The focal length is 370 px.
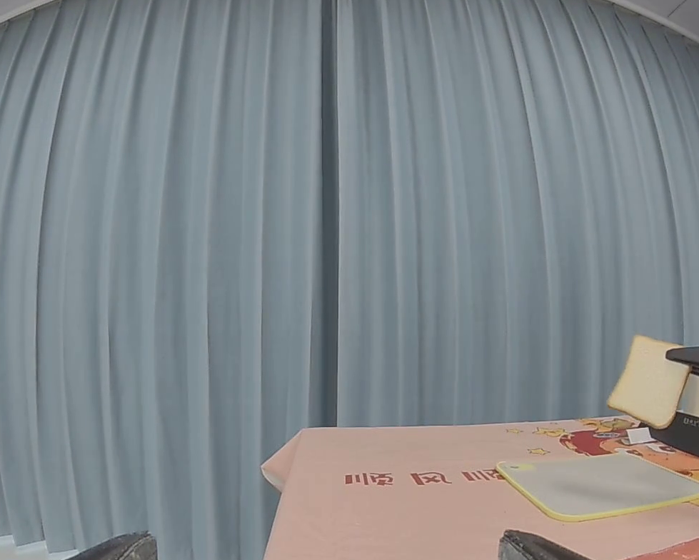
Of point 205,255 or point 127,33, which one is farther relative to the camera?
point 127,33

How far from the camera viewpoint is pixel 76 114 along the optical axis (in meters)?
1.389

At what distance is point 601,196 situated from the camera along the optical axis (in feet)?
4.869

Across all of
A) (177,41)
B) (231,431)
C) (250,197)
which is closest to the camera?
(231,431)

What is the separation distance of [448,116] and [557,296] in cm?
81.2

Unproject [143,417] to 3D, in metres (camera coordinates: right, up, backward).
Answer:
(-0.757, -0.482, -1.179)

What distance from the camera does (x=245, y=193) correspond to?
4.430 ft

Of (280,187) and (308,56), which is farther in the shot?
(308,56)

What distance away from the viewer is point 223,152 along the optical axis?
138.0 centimetres

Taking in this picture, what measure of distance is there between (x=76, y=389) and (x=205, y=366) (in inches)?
22.41

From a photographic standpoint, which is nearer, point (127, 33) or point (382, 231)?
point (382, 231)

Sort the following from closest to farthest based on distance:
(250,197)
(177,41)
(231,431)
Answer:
1. (231,431)
2. (250,197)
3. (177,41)

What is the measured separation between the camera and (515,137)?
148.5 centimetres

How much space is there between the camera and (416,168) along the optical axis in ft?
4.687

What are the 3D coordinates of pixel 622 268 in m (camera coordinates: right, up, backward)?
(1.168, 0.093, -1.436)

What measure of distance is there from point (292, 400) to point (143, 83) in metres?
1.474

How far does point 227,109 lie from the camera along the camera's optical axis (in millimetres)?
1420

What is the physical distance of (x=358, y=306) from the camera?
128.9 centimetres

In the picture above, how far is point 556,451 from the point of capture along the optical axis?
547 millimetres

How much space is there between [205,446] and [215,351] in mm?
341

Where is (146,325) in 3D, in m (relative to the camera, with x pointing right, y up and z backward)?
(-0.731, -0.143, -1.231)

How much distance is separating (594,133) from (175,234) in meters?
1.836

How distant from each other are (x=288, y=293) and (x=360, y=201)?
0.415m
